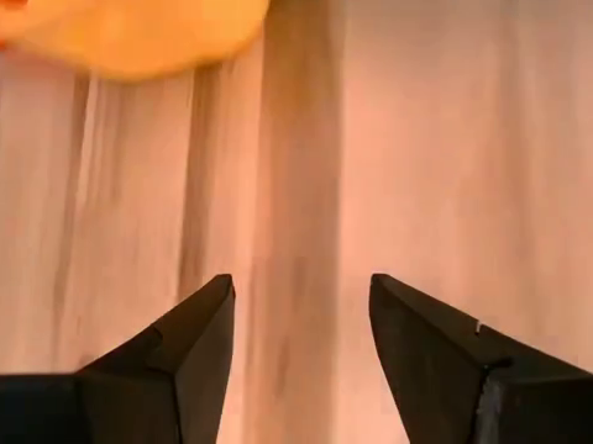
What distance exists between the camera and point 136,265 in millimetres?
223

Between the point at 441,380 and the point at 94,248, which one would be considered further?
the point at 94,248

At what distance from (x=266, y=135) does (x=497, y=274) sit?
0.12m

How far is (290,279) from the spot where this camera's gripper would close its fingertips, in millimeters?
77

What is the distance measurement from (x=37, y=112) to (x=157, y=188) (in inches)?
5.27

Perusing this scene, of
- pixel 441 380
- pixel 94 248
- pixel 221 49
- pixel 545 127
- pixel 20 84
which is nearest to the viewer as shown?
pixel 441 380

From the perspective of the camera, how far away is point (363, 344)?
0.559 feet

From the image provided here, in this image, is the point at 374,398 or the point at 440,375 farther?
the point at 374,398

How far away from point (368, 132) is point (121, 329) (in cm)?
17.1

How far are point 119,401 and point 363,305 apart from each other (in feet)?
0.46

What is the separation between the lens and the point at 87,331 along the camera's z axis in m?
0.23

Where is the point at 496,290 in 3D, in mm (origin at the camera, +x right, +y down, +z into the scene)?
(74, 26, 155)

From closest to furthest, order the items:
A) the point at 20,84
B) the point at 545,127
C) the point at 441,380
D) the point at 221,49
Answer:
the point at 441,380 < the point at 545,127 < the point at 221,49 < the point at 20,84

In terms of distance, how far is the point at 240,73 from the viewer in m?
0.21

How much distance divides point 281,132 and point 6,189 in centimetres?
22.2

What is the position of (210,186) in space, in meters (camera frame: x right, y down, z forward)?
(-0.046, -0.019, 0.210)

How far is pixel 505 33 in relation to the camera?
16.3 centimetres

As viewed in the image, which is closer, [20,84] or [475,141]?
[475,141]

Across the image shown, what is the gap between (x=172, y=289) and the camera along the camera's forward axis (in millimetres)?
211

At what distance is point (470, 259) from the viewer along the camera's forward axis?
159 mm

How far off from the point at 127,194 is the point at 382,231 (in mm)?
150

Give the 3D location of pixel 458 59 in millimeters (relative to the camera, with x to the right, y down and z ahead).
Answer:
(67, -67, 169)

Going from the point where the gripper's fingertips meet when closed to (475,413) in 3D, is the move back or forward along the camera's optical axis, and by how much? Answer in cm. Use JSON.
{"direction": "back", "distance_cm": 4.7}

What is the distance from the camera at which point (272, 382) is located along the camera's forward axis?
0.602 ft

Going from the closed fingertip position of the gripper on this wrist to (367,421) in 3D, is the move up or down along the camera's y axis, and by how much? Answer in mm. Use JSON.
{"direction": "down", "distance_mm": 63}

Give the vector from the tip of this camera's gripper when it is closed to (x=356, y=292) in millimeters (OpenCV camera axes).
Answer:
(22, 12, 65)

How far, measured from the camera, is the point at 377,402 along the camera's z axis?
0.544ft
